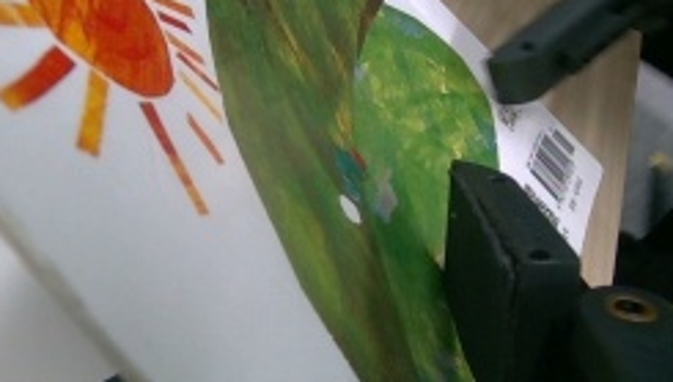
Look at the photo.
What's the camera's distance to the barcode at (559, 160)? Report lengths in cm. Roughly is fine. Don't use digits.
twenty centimetres

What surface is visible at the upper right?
It's a light brown surface that looks like wood.

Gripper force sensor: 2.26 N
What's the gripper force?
2.26 N

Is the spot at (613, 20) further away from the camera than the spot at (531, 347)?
yes

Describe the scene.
A close-up shows an illustrated book with a painted orange-red sun on white and large green leaf shapes. Dark gripper parts come in from the right, near a white area printed with a barcode. A light brown, wood-like surface shows behind it.

